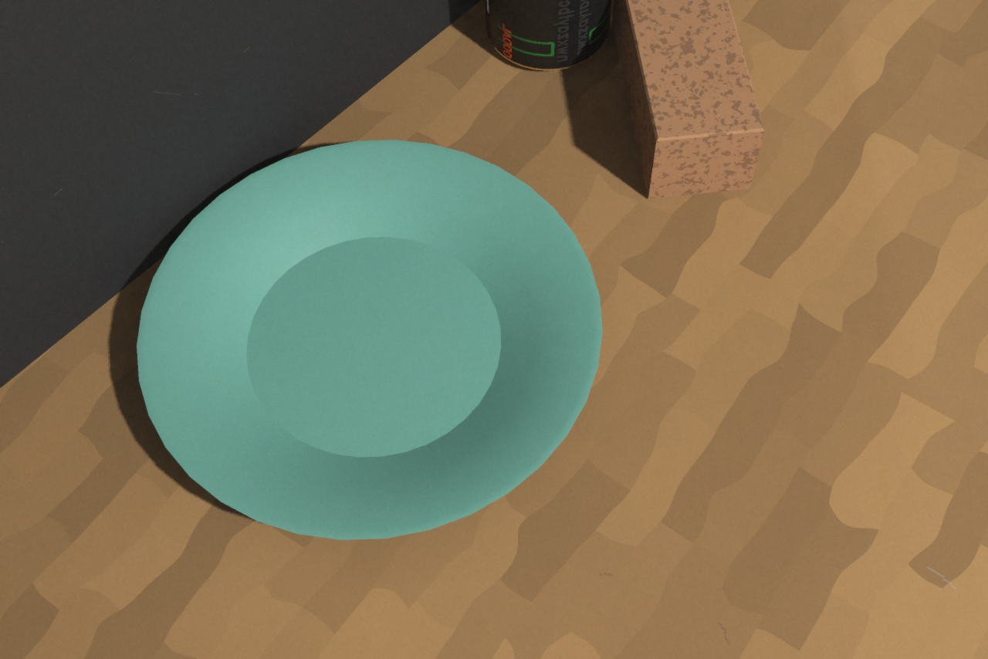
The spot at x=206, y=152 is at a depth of 19 inches.
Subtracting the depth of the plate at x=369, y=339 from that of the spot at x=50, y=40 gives -3 inches.
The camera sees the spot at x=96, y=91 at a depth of 16 inches.
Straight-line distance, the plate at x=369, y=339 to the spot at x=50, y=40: 6 inches.
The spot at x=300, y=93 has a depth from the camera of 20 inches.
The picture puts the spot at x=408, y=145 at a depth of 20 inches.
